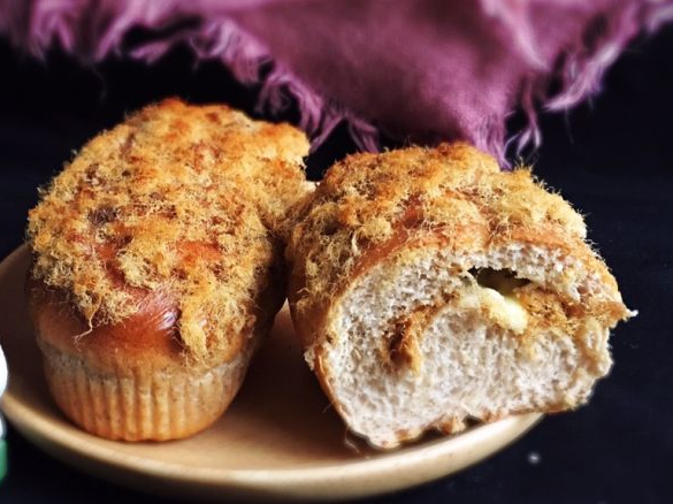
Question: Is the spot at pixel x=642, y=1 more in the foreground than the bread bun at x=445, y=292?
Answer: No.

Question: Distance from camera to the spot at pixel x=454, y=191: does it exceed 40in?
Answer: No.

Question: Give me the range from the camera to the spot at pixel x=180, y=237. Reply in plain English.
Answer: I'd estimate 17.4in.

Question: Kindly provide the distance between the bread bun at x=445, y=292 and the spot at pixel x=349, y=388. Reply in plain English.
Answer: Roughly 1.4in in a straight line.

